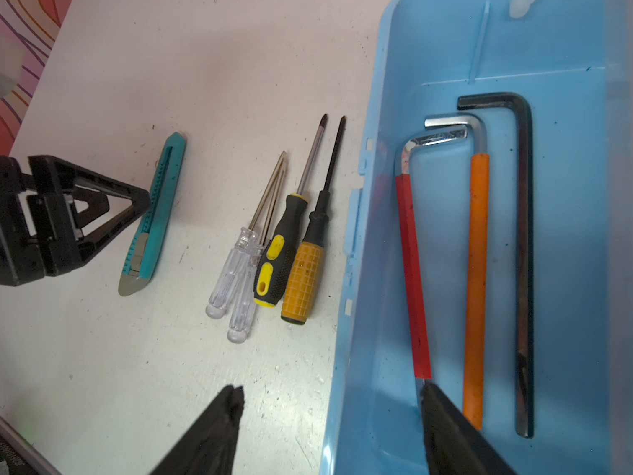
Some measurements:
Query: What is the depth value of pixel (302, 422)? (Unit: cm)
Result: I'd say 20.2 cm.
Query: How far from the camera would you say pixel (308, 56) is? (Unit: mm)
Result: I'd estimate 268 mm.
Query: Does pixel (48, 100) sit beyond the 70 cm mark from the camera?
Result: No.
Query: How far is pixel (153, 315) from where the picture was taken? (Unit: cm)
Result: It's about 27.1 cm away.
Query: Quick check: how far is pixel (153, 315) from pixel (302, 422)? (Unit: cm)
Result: Close to 17.0 cm.
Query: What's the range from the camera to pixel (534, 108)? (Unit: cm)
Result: That's 18.6 cm.
